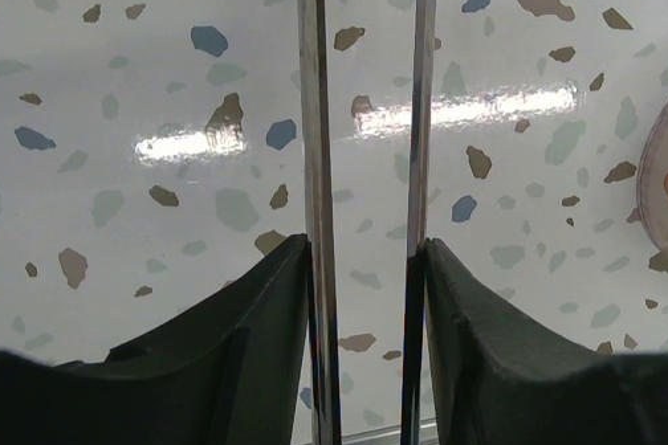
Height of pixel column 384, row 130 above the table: 0.0 centimeters
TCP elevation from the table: 10.4 centimeters
